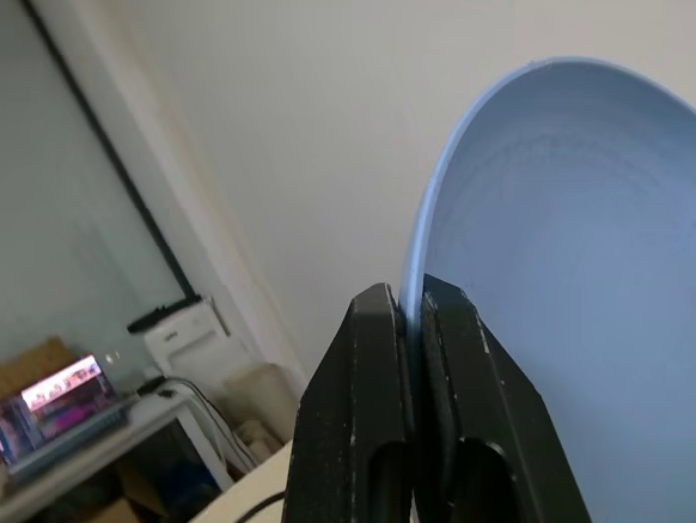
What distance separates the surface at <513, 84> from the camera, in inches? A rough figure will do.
5 in
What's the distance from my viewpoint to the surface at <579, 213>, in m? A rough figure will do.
0.15 m
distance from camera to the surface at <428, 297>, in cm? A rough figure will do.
8 cm
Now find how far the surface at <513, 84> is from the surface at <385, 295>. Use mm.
76 mm
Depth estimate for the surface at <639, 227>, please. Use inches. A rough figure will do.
6 in
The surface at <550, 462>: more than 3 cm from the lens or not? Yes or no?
yes
